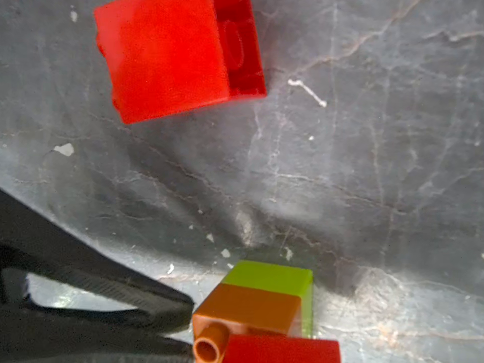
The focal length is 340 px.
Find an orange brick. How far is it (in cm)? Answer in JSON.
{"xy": [244, 311], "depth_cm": 11.0}
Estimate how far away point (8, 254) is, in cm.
9.8
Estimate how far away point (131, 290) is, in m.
0.113
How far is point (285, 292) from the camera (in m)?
0.119
